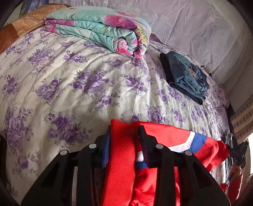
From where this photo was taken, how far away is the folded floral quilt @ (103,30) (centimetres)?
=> About 22.5 cm
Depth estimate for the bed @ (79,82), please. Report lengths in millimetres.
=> About 156 mm
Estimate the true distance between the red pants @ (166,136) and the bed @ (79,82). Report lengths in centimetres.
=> About 17.4 cm
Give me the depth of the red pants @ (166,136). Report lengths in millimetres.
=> About 142 mm
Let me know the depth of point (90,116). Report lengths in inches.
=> About 5.1 in
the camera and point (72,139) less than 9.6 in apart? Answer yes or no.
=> Yes
